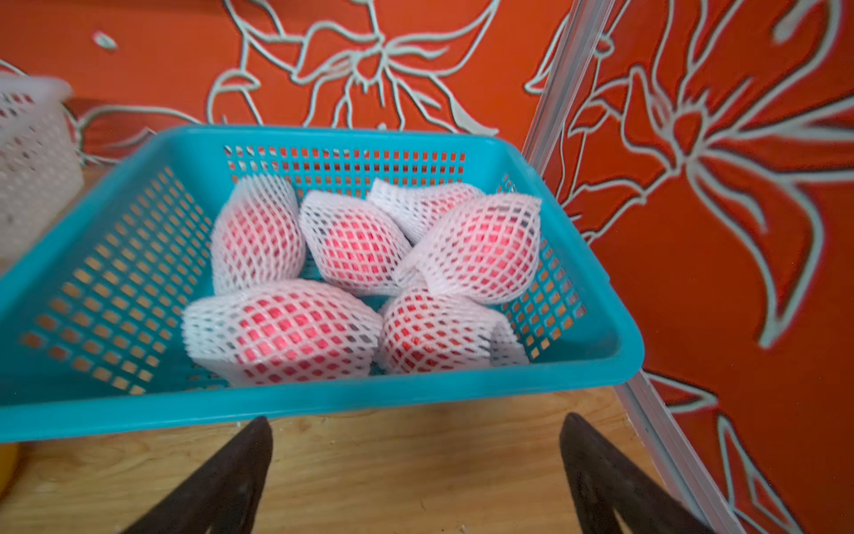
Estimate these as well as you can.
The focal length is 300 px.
Query: How far do I shift left or right to line up with the blue basket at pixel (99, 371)? Reply in plain English.
Result: Seen from the wrist camera, the blue basket is offset from the fingertips by 20 centimetres left.
Query: How much distance separates the camera from the blue basket? Reply in plain English.
Result: The camera sees the blue basket at a depth of 19 centimetres.
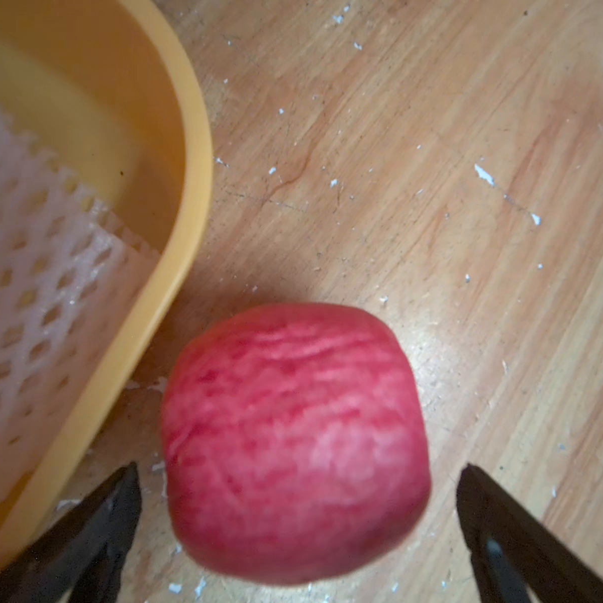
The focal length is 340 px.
Query: How far do I shift left or right to line up with the yellow tray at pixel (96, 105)? Reply in plain English.
Result: Seen from the wrist camera, the yellow tray is offset from the fingertips by 7 centimetres left.
Query: How much distance separates the camera from the yellow tray? Reply in plain English.
Result: The camera sees the yellow tray at a depth of 12 centimetres.
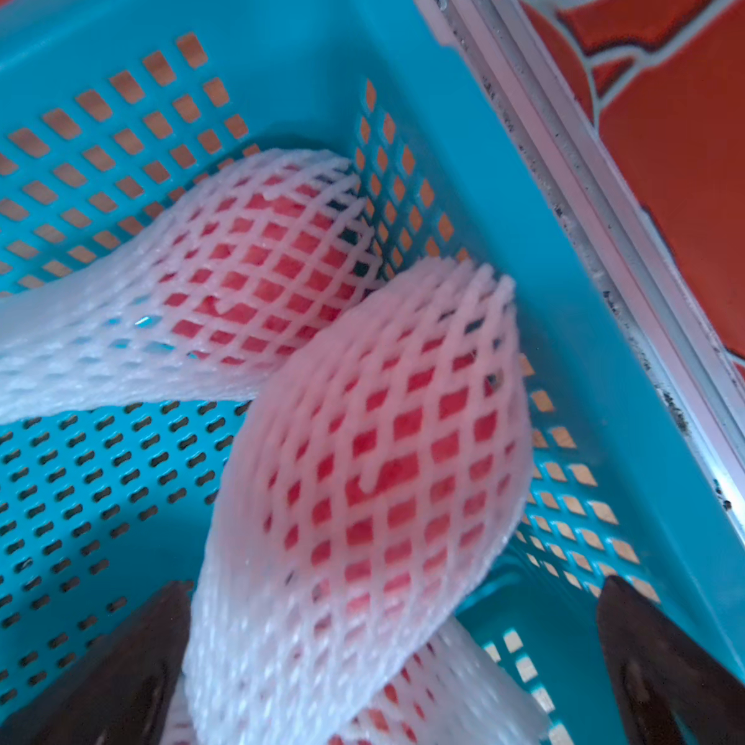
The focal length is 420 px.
Query: How far do I shift left or right to line up with the blue basket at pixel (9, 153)? Reply in plain English.
Result: Seen from the wrist camera, the blue basket is offset from the fingertips by 11 centimetres left.
Query: How much distance separates the camera from the blue basket? Reply in plain English.
Result: The camera sees the blue basket at a depth of 12 centimetres.
